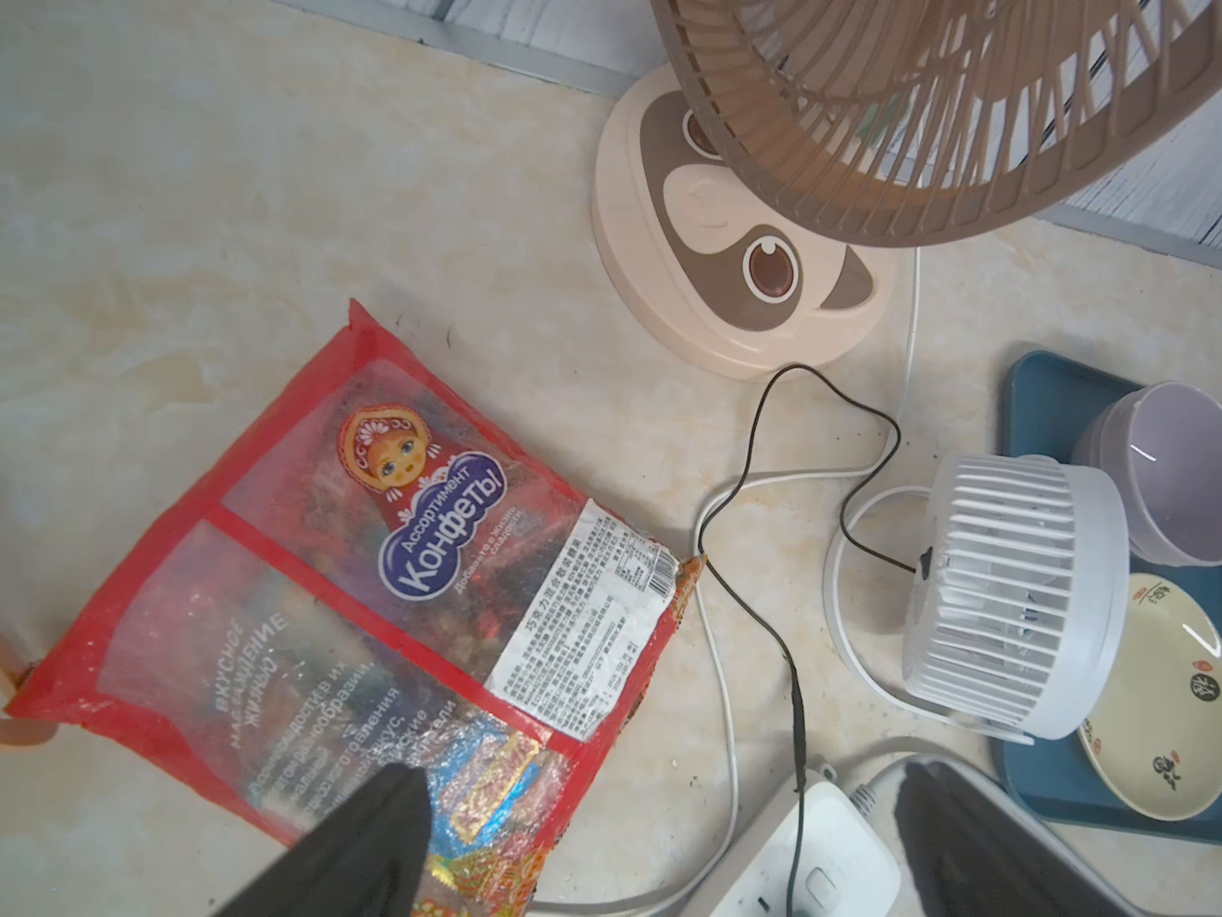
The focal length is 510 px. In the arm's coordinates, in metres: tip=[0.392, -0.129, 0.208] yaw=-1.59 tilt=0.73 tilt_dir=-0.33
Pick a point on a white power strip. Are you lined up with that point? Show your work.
White power strip: at (848, 880)
Where the gripper would land if lowered straight down: (559, 667)
Offset right in the image ≈ 0.154 m
Offset up in the image ≈ -0.107 m
Image right, in the arm's axes = (cos(yaw), sin(yaw)) = (cos(-1.59), sin(-1.59)) = (-0.019, -1.000)
Image up, in the arm's axes = (-sin(yaw), cos(yaw)) = (1.000, -0.019)
Move = offset right × image right + offset up × image up = 0.154 × (-0.019, -1.000) + (-0.107) × (1.000, -0.019) = (-0.110, -0.152) m
New position = tip + move = (0.392, -0.129) + (-0.110, -0.152) = (0.282, -0.281) m
Distance to move = √((-0.110)² + (-0.152)²) = 0.188 m
Lined up (within 0.02 m)? 0.188 ≥ 0.02, so no
